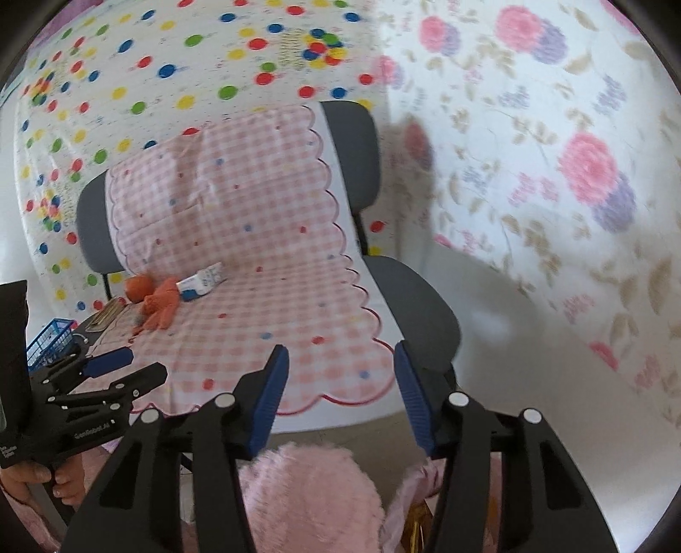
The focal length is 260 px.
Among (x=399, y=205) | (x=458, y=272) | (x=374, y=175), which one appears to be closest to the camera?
(x=374, y=175)

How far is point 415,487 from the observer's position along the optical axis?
0.298m

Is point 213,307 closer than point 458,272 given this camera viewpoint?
Yes

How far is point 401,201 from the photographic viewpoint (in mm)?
807

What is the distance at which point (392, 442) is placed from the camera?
0.626 meters

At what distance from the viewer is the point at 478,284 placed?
22.26 inches

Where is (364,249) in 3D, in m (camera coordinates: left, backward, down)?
(-0.055, -0.582, -0.083)

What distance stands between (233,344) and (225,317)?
0.073 m

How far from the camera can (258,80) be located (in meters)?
0.527

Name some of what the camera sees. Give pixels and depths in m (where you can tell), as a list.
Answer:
- pink-lined bin (411, 481): 0.298 m
- grey chair (422, 306): 0.350 m
- crumpled orange peel (160, 306): 0.402 m
- fluffy pink slipper (307, 494)
- blue mesh basket (49, 340)

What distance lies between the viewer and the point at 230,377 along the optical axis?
0.279 meters

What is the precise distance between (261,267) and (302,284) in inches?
5.72

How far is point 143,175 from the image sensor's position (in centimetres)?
43.9

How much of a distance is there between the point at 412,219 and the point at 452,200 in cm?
20.8

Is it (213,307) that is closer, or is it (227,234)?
(213,307)

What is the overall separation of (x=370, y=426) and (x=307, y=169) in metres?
0.689

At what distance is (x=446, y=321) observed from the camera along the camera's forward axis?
0.319 m

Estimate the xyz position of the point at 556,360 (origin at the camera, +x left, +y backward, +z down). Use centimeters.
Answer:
(-41.6, -35.9, 14.1)
